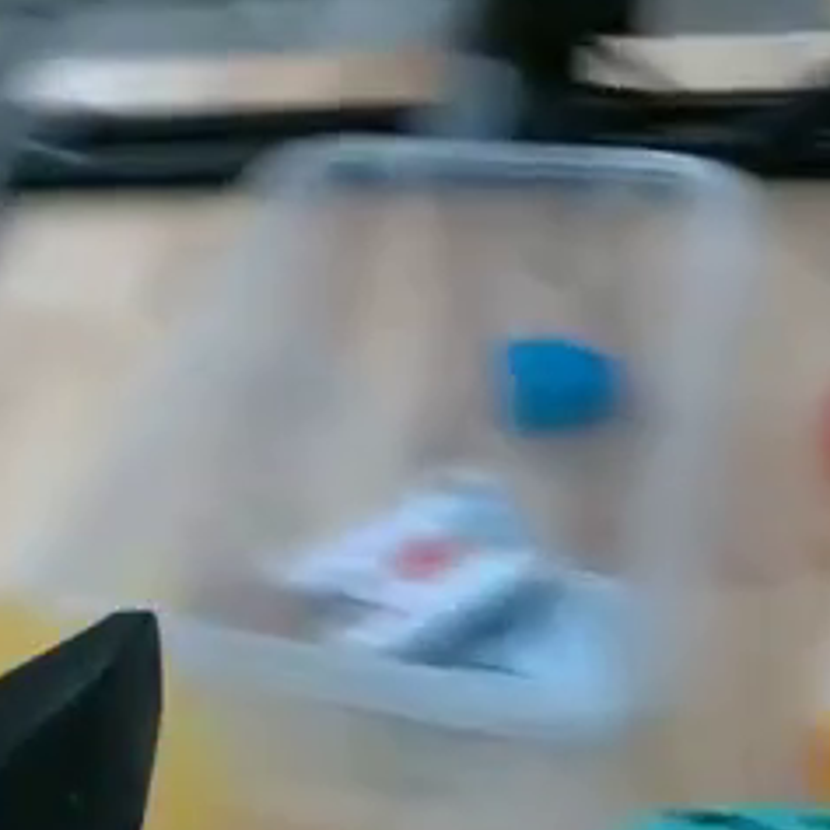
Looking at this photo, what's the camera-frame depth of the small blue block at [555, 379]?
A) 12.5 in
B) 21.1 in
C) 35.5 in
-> B
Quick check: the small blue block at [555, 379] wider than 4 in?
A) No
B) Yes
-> A
